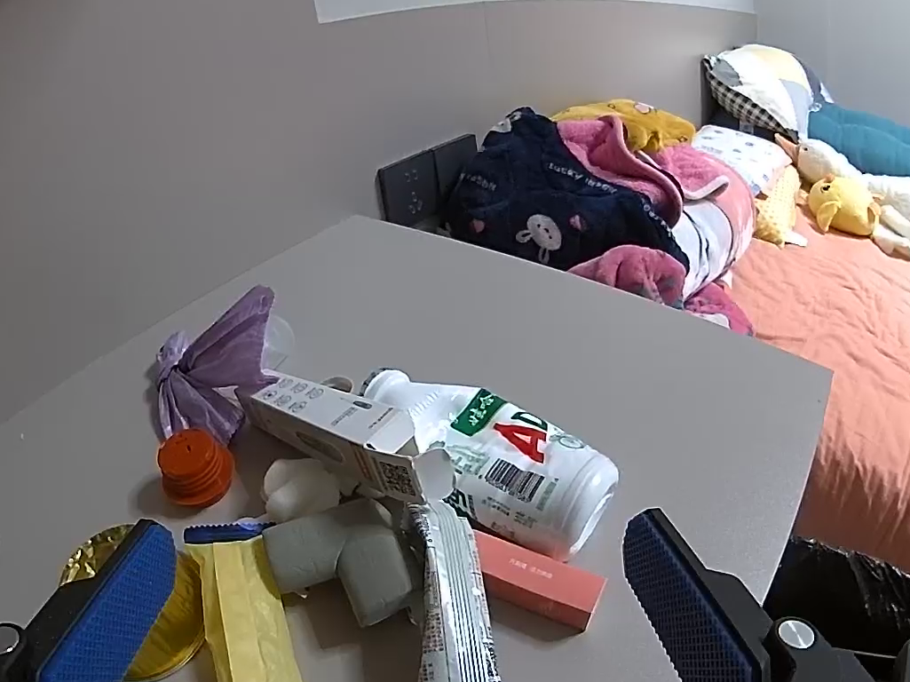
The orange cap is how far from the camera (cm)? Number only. 27.3
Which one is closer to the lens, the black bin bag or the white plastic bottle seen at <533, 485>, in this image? white plastic bottle
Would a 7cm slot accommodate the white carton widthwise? Yes
